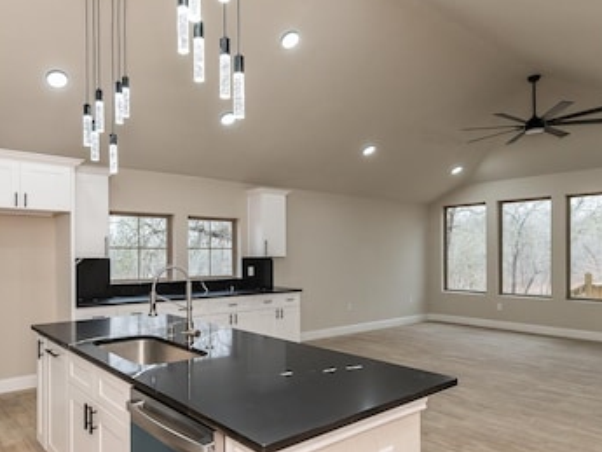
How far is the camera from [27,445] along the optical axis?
10.2ft

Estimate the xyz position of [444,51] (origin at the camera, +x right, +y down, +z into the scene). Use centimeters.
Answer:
(147, -184, 532)

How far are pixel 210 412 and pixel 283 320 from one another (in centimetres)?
504

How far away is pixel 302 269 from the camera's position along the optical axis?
294 inches

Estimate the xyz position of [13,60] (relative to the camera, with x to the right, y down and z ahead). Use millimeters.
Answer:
(-2302, -1313, 3536)

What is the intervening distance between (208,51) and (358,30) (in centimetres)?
141

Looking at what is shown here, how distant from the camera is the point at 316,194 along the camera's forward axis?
7.77 meters

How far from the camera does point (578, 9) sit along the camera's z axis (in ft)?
10.6

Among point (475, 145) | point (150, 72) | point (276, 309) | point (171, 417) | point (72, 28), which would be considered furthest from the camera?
point (475, 145)

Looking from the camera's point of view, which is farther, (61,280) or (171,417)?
(61,280)

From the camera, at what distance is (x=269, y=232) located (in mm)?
6567

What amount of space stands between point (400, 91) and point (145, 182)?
10.6ft

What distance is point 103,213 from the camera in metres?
4.75

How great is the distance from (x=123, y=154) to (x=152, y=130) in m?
0.53

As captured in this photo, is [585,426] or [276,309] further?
[276,309]

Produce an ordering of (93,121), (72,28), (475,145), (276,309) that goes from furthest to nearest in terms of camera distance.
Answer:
(475,145) > (276,309) > (72,28) > (93,121)

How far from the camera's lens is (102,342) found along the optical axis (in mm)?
2482

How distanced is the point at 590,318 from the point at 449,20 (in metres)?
5.60

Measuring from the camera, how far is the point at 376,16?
14.6 ft

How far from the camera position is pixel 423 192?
912cm

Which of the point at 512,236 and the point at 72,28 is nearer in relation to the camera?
the point at 72,28

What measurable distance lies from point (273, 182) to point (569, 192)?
486 cm

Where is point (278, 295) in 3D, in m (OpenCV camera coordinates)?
(-0.35, 0.97, 6.32)
